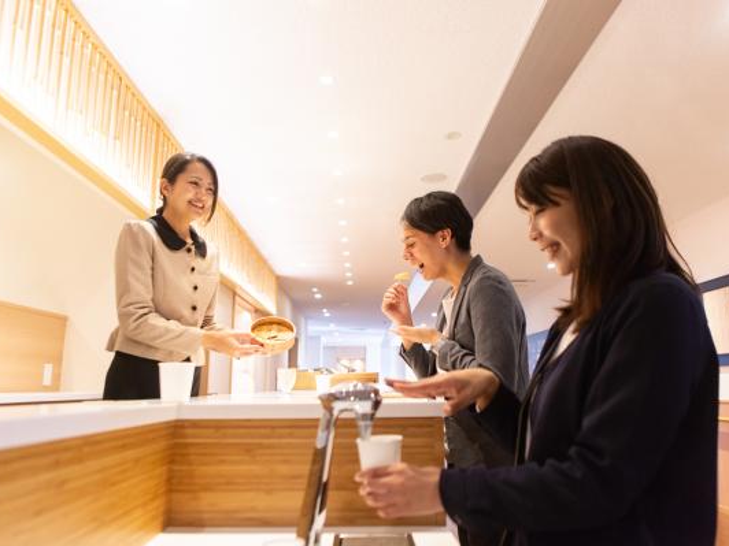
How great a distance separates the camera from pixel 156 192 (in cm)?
432

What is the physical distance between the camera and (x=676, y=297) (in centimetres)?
68

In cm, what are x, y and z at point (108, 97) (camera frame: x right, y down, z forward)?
(-166, -114, 355)

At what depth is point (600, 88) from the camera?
3.72m

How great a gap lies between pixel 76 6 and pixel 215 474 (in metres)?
3.10

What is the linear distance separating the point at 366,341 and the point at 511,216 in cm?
2244

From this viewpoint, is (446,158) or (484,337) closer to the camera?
(484,337)

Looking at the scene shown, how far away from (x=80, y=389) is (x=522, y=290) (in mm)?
9181

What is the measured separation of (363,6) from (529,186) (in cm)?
270

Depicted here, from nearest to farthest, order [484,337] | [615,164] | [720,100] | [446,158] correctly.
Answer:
[615,164] < [484,337] < [720,100] < [446,158]

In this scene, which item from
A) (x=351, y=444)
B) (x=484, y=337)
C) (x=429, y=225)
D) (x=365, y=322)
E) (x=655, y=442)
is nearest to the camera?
(x=655, y=442)

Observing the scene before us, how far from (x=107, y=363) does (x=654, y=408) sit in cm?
446

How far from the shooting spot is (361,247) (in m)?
8.94

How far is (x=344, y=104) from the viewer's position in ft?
14.1

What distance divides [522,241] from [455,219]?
20.2 feet

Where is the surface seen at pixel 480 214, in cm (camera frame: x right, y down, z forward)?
(142, -72, 658)

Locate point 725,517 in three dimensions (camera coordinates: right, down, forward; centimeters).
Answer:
(304, 207, 448)

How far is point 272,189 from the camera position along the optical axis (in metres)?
6.17

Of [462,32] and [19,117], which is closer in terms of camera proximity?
[19,117]

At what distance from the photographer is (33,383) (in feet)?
12.9

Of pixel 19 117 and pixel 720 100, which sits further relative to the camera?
pixel 720 100

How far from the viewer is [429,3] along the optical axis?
313 cm

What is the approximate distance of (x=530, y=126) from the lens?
15.7ft
